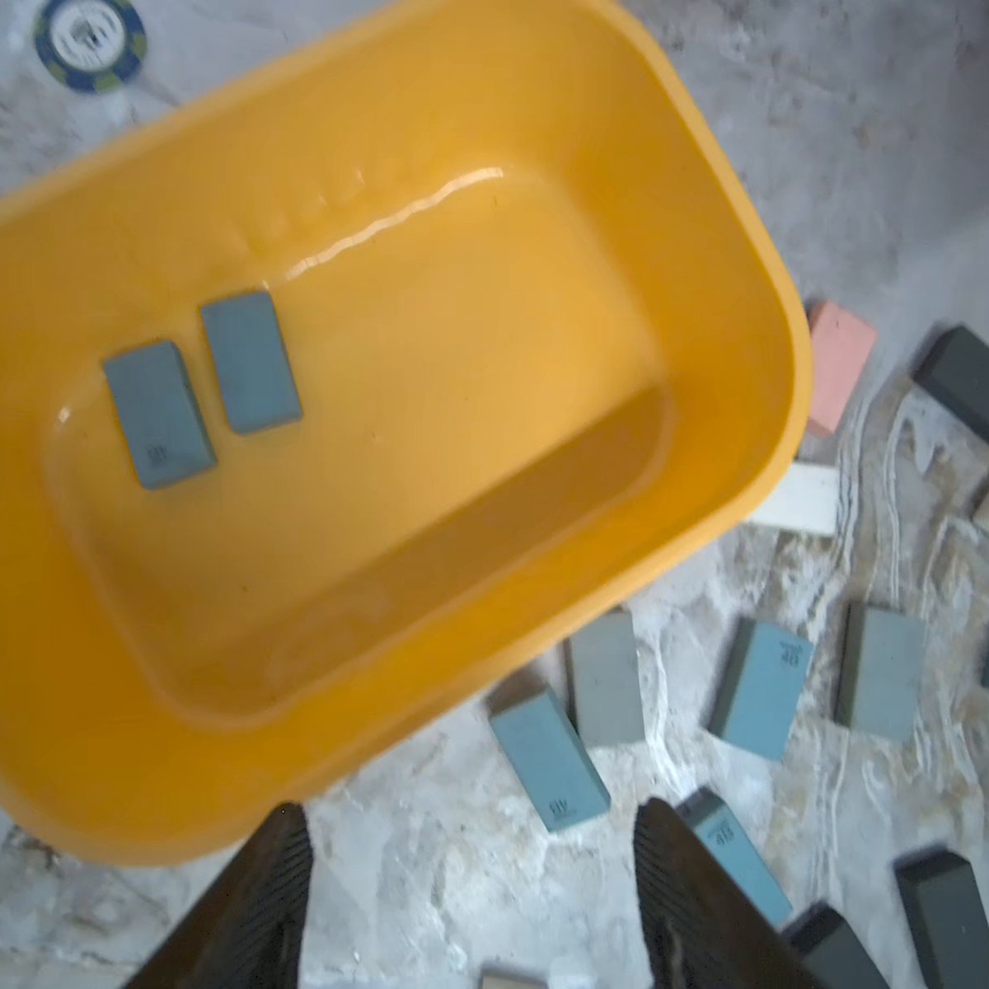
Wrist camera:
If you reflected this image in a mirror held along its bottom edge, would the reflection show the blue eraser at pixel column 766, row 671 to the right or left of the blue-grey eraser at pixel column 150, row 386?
right
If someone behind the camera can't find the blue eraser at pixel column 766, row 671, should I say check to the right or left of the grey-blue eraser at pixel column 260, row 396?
right
